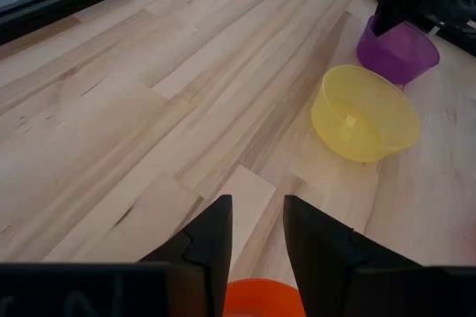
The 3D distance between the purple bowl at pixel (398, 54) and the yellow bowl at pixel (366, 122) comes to 14.5cm.
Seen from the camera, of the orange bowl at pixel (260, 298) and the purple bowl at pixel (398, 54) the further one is the purple bowl.
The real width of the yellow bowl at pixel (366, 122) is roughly 11.0cm.
